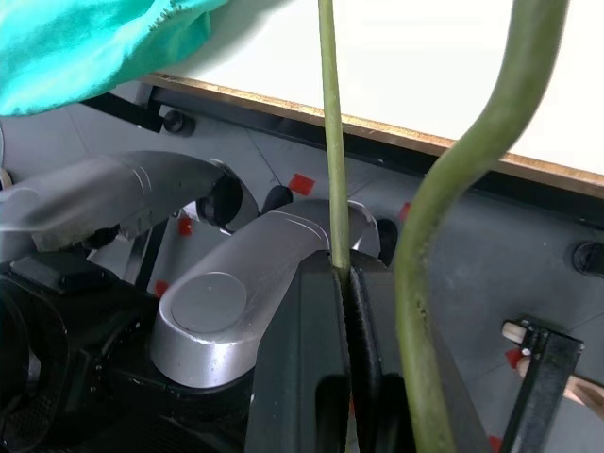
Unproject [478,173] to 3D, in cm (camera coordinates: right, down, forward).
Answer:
(2.5, -0.7, 5.1)

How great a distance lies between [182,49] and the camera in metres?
0.19

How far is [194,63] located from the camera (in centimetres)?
19.1

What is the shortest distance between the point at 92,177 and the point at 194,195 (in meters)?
0.14

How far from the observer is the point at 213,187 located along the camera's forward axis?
1.730ft

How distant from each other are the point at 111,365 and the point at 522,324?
2.392ft

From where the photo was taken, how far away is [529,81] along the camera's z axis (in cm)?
4.3

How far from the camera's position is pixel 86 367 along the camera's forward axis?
0.773 ft

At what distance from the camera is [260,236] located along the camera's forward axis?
0.993 feet

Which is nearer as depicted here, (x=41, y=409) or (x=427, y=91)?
(x=427, y=91)

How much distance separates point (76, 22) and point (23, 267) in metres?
0.17

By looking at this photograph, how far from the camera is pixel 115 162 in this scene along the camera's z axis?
0.40 m

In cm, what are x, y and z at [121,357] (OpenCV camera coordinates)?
(-11.9, 8.9, 25.0)

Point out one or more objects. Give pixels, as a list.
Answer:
- wire hanger [330,142]

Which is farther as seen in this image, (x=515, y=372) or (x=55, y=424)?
(x=515, y=372)

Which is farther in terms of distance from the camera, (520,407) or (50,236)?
(520,407)

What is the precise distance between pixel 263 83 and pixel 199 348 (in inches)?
6.40

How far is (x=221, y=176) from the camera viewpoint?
54.5cm
